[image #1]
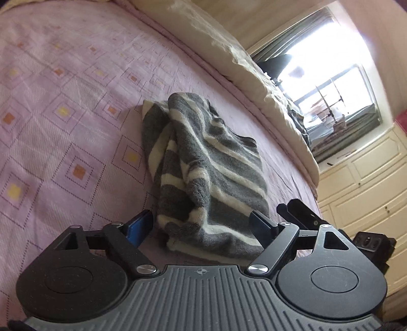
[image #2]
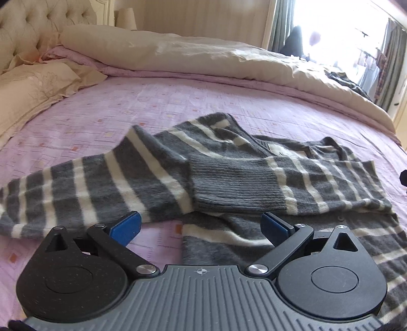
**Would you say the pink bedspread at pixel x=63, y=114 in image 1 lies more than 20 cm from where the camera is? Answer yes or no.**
no

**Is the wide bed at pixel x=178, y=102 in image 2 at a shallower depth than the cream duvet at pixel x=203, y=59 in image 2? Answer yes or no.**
yes

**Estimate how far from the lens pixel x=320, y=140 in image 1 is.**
Roughly 204.7 cm.

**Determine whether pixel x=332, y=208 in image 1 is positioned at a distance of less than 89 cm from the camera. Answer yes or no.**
no

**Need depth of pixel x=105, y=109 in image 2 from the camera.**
Roughly 32.0 cm.

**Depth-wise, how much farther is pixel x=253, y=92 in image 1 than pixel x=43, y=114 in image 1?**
Roughly 51.7 cm farther from the camera.

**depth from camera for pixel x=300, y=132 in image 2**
Somewhere near 33.8 cm.

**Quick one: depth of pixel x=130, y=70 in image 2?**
Roughly 52.8 cm from the viewpoint.

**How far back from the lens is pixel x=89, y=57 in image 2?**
Maybe 49.3 cm.

